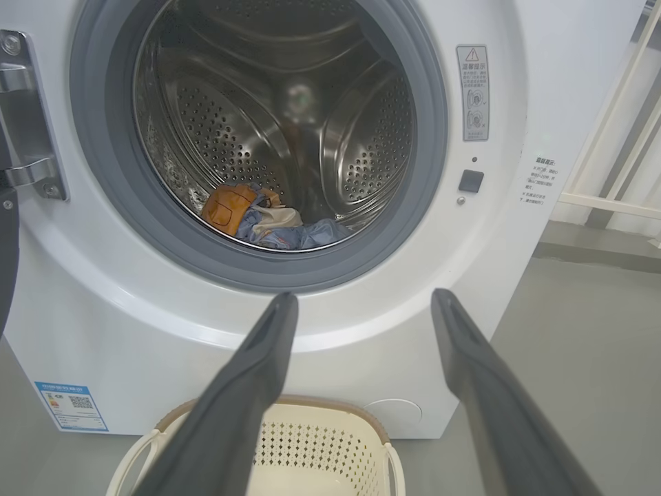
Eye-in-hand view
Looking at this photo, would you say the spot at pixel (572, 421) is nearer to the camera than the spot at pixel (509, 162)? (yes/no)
no

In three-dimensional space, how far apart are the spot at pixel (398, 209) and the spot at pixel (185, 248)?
about 0.222 m

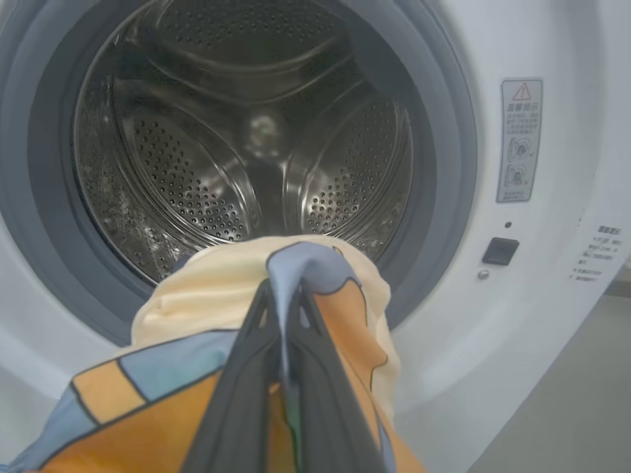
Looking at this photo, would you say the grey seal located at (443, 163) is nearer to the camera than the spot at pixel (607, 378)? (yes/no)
yes

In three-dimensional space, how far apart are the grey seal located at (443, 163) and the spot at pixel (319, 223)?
about 0.384 m

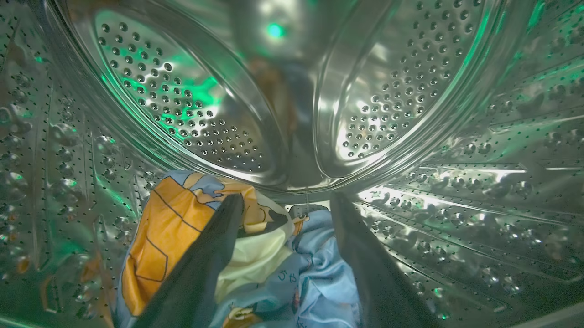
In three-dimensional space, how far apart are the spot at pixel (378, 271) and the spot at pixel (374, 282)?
about 0.003 m

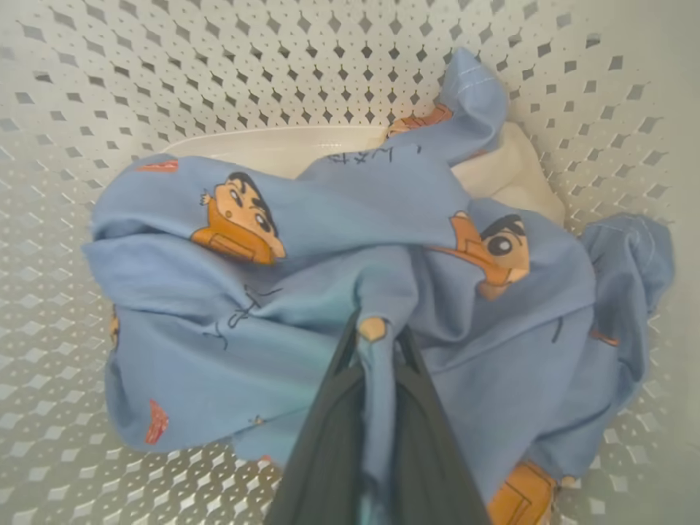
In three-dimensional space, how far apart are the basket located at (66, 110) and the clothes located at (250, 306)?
about 0.132 m

